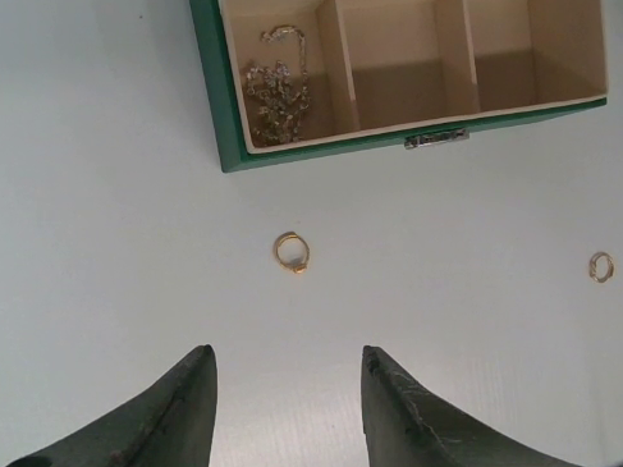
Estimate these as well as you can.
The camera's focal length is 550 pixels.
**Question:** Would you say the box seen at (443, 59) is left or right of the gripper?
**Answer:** Going by the photo, right.

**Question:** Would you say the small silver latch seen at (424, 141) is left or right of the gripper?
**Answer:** Right, I think.

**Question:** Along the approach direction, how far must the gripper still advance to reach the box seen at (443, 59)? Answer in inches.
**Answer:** 10.1 in along the approach axis.

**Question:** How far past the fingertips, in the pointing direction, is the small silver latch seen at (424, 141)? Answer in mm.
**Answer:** 186 mm ahead.

